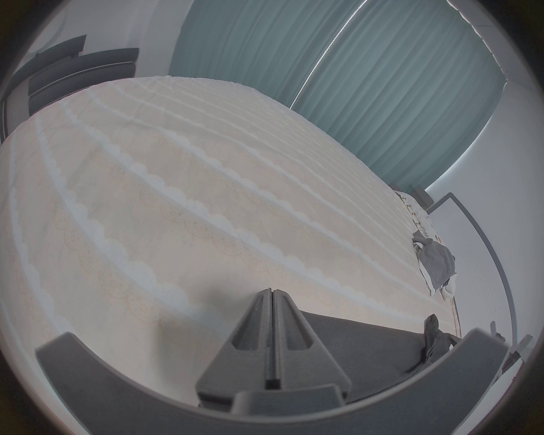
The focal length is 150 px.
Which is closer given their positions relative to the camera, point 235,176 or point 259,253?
point 259,253

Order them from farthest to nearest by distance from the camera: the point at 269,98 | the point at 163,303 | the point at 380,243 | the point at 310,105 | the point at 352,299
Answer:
the point at 310,105
the point at 269,98
the point at 380,243
the point at 352,299
the point at 163,303

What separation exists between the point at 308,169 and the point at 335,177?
11.0 cm

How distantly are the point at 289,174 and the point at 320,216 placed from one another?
92mm

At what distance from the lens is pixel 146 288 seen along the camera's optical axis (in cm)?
7.7

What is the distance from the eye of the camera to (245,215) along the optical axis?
156 mm

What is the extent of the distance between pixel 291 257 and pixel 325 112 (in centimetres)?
148.2

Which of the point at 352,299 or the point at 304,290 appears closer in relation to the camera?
the point at 304,290

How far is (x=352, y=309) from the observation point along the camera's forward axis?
0.479 feet

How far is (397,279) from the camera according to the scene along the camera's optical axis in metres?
0.24

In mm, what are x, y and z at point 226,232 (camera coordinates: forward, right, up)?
(134, -42, -14)

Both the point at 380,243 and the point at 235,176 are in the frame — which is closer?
the point at 235,176

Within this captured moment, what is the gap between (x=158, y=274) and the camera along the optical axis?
8.7 cm

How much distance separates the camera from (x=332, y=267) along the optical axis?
6.77 inches

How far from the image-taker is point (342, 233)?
229 mm

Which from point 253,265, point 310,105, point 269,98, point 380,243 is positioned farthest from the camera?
point 310,105

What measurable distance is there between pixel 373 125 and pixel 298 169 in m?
1.40

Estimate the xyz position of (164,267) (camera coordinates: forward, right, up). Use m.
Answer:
(0.092, -0.080, -0.037)

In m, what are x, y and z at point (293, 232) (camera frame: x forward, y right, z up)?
(0.175, 0.026, -0.018)

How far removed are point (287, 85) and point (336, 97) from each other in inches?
18.07

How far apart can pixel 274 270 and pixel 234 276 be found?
3.9 centimetres

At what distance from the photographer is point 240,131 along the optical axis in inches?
10.95

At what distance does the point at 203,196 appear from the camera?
0.14 meters
